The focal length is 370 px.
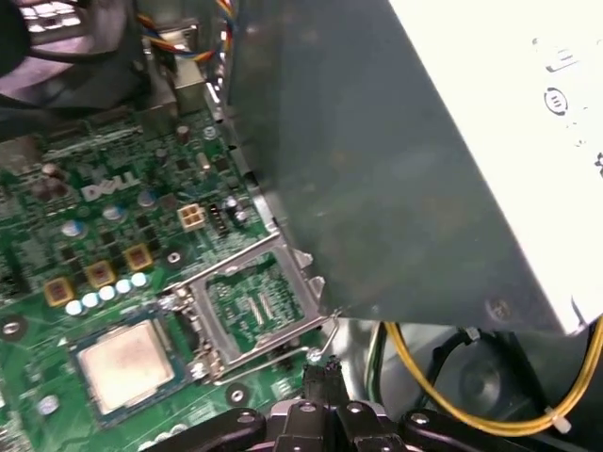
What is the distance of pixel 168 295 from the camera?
18.3 centimetres

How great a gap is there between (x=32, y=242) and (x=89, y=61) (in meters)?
0.10

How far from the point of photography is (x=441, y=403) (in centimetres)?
16.7

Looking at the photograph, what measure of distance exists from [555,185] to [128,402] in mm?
182

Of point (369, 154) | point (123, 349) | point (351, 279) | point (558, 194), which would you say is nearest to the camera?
point (558, 194)

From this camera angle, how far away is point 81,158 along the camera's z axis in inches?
7.37

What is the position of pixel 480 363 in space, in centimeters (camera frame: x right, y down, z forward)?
(11.3, 8.4, 23.2)

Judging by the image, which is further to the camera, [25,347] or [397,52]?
[25,347]

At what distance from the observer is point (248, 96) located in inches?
6.71

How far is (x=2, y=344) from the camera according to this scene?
0.536 feet

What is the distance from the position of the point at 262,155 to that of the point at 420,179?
0.377 ft

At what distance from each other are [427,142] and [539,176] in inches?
0.90

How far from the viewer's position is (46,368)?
16.5 centimetres

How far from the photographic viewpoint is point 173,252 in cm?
18.9

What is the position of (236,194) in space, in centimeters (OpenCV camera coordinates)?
(-3.6, -2.0, 20.4)

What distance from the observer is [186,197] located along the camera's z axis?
197 mm

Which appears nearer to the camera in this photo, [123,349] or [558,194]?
[558,194]

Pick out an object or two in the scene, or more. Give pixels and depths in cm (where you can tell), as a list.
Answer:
- wire lever [259,367]
- cpu [127,362]: 16.9 cm
- grey power supply box [425,169]: 8.4 cm
